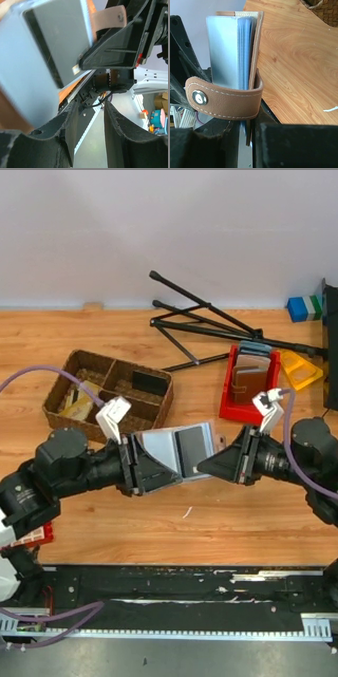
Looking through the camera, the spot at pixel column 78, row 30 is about 15.0cm away.
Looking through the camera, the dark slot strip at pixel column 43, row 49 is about 13.4cm away.
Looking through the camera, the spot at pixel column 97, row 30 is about 18.1cm away.
